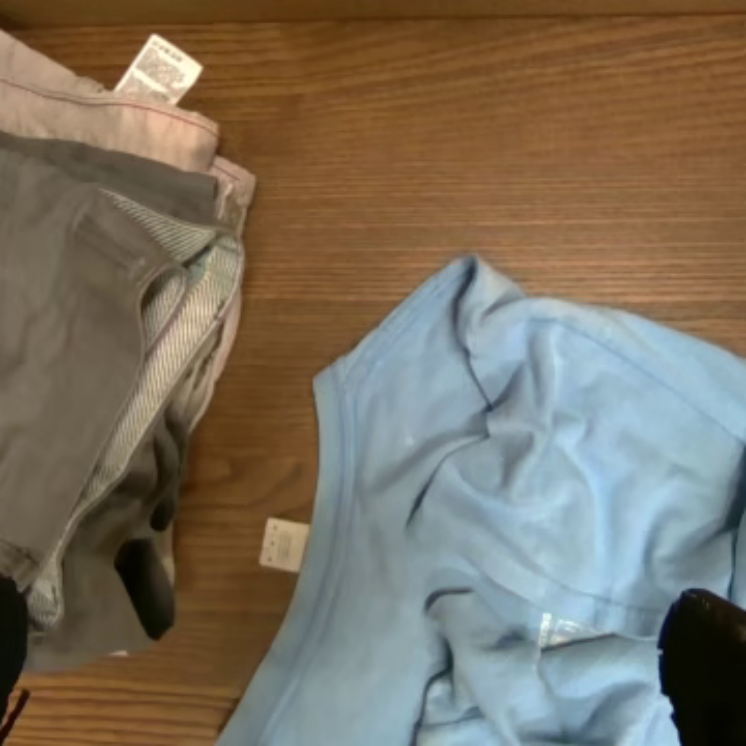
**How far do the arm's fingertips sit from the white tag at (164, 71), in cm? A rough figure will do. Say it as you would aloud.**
thirty-eight centimetres

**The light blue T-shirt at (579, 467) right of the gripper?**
yes

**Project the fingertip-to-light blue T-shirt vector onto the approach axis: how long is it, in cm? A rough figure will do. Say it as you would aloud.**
twenty-two centimetres

